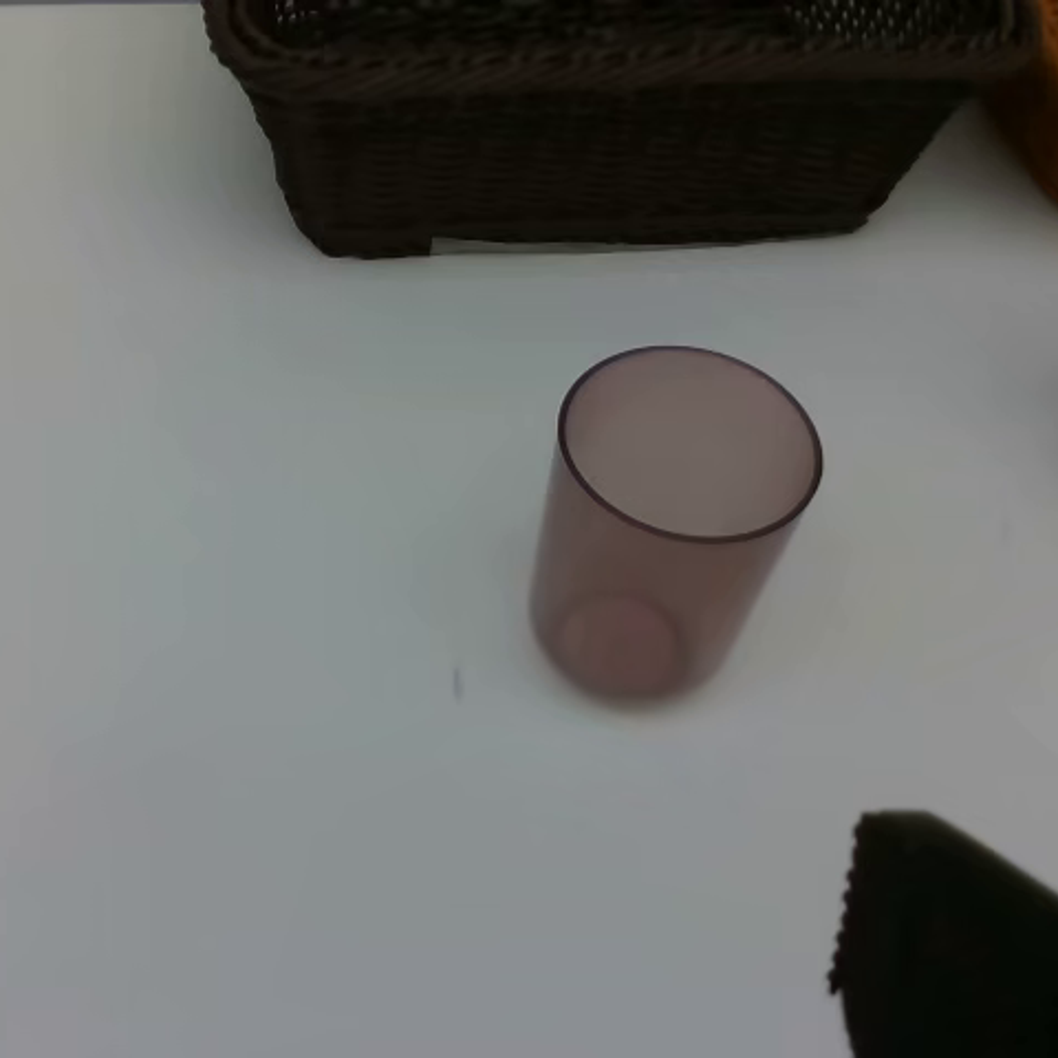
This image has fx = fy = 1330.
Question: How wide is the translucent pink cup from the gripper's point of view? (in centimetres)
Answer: 6.2 centimetres

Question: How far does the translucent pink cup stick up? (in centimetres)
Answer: 9.6 centimetres

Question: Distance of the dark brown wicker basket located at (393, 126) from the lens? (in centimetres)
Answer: 47.0 centimetres

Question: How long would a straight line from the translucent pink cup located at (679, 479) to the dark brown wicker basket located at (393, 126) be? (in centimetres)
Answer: 16.9 centimetres

